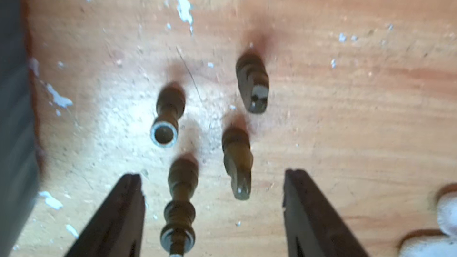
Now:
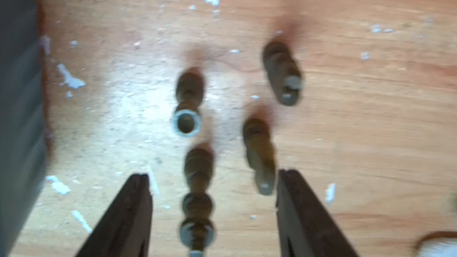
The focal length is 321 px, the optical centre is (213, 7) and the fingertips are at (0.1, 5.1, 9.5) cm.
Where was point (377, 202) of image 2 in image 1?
[357, 204]
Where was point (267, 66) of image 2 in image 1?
[239, 78]
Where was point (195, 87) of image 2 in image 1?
[175, 101]
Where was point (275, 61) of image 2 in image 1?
[245, 72]
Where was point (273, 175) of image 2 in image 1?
[248, 180]
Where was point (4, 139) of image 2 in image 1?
out of view
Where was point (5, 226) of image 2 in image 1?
out of view
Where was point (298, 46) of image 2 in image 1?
[270, 57]
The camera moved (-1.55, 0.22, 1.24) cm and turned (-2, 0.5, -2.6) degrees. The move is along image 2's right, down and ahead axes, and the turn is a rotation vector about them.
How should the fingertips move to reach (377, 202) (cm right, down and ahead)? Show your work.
Match in image 1: (357, 204)
Lens distortion: small
With the camera's turn undone = (357, 204) rotated by (2, -0.5, 2.6) degrees = (342, 194)
Shift in x = 342 - 377 = -35 px
Pixels from centre = 342 - 213 = 129 px
Depth = (focal length × move right - pixels from centre × move ahead) / shift = (321 × (-1.55) - 129 × 1.24) / (-35) = (-497.55 - 159.96) / (-35) = -657.51 / (-35) = 18.8 cm
Right of the camera ≈ 9.7 cm
Down from the camera ≈ 10.8 cm
Offset = (right, down, depth) - fingertips = (9.7, 10.8, 18.8) - (0.1, 5.1, 9.5) = (9.6, 5.7, 9.3) cm
Between the fingers? no
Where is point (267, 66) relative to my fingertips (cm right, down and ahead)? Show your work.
Match in image 1: (239, 78)
Lens distortion: small
With the camera's turn undone = (239, 78) rotated by (2, -0.5, 2.6) degrees = (233, 67)
Shift in x = 233 - 267 = -34 px
Pixels from centre = 233 - 213 = 20 px
Depth = (focal length × move right - pixels from centre × move ahead) / shift = (321 × (-1.55) - 20 × 1.24) / (-34) = (-497.55 - 24.8) / (-34) = -522.35 / (-34) = 15.4 cm
Right of the camera = (x - centre x) × depth / focal length = (267 - 213) × 15.4 / 321 = 2.6 cm
Down from the camera = (y - centre y) × depth / focal length = (66 - 7) × 15.4 / 321 = 2.8 cm
Offset = (right, down, depth) - fingertips = (2.6, 2.8, 15.4) - (0.1, 5.1, 9.5) = (2.5, -2.3, 5.9) cm
Between the fingers? no
